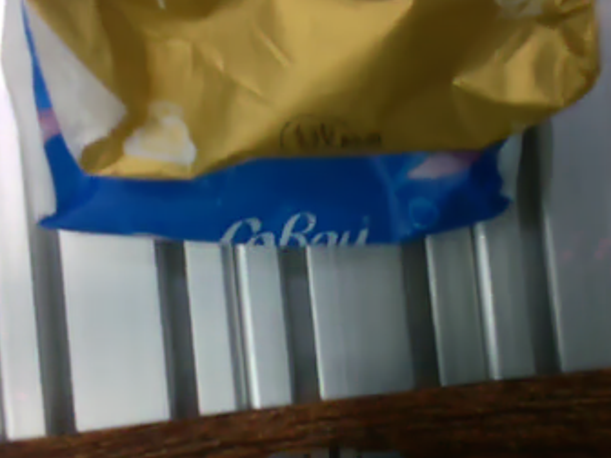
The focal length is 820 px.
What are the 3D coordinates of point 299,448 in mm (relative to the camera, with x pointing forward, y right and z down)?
(267, -2, 71)

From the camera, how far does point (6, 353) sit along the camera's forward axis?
273 mm

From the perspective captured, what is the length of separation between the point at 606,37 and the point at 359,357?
0.134m

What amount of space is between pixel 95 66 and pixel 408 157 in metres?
0.087

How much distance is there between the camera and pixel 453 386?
0.267 meters

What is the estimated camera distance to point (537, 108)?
19.2 cm

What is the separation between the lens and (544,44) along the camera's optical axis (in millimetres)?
185

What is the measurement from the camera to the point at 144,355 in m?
0.272

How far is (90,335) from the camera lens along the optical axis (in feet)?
0.894

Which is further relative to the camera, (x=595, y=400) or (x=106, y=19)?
(x=595, y=400)

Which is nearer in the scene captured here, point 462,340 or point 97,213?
point 97,213

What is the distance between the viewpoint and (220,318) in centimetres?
27.1

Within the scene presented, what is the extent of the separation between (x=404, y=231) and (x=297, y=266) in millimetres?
46

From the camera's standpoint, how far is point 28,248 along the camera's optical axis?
0.274 m

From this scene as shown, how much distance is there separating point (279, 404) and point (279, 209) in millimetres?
71

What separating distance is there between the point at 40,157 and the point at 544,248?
6.26 inches

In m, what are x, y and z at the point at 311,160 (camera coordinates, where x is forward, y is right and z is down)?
(0.230, 0.002, -0.019)

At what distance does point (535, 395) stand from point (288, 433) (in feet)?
0.268

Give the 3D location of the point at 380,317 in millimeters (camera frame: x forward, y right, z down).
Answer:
(269, 25, 29)

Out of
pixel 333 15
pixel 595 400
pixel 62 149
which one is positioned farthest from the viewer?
pixel 595 400

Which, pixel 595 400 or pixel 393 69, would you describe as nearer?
pixel 393 69

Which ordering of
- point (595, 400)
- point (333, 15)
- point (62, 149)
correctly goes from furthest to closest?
point (595, 400)
point (62, 149)
point (333, 15)

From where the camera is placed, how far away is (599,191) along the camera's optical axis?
0.268m
